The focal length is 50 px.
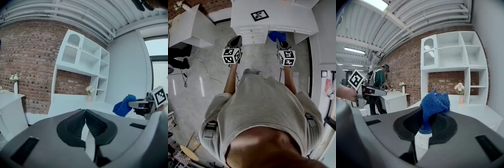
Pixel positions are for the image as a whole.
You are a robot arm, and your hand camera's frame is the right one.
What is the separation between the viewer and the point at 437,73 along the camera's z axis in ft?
3.179

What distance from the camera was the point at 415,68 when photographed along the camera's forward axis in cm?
127.1

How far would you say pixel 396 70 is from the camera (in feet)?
5.762

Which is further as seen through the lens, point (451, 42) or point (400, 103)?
point (400, 103)

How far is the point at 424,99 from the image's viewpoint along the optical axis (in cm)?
9.0

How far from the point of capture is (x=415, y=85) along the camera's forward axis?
128.4cm

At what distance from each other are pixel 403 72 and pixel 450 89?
1.382 metres

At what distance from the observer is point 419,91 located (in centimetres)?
122.6

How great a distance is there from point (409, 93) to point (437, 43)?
52.36 inches

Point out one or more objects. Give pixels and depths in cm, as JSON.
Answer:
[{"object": "blue cloth", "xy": [434, 103], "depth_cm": 7.3}]

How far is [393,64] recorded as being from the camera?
6.200ft

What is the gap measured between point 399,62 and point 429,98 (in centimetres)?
191.5

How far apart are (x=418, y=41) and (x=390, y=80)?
182.9 cm

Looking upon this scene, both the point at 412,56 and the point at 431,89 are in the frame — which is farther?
the point at 412,56

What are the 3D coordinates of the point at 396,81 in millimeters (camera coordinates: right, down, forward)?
(-831, -72, 1741)

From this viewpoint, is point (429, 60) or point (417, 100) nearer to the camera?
point (429, 60)

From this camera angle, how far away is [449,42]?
693 millimetres

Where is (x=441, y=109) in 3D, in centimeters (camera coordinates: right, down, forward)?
(3.3, 4.1, 6.9)
